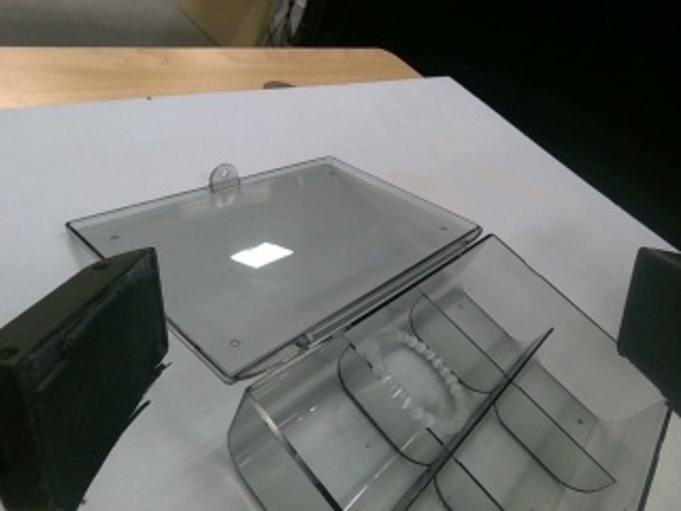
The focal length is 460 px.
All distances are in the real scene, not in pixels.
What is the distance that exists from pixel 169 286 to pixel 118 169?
95 mm

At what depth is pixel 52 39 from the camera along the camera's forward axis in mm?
1481

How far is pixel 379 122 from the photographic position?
0.419m

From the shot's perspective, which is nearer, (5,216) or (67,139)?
(5,216)

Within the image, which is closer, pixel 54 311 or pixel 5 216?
pixel 54 311

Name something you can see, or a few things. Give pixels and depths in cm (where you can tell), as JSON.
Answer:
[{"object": "bracelet", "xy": [418, 373]}, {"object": "lid", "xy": [275, 256], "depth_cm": 23.8}]

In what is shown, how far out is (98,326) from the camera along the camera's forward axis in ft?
0.217

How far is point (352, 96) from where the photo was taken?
1.428ft

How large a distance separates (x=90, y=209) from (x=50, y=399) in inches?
7.82

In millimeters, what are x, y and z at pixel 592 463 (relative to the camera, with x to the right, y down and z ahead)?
(131, 108, 237)

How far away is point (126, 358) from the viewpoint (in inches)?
2.90

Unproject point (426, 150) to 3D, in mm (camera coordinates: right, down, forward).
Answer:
(78, -95, 417)

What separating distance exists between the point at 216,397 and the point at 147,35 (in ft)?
6.240

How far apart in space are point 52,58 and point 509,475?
401mm

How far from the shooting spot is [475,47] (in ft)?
3.425

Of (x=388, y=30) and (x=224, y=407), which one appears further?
(x=388, y=30)

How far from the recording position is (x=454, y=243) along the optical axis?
0.818 feet

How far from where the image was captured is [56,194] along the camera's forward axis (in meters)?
0.228
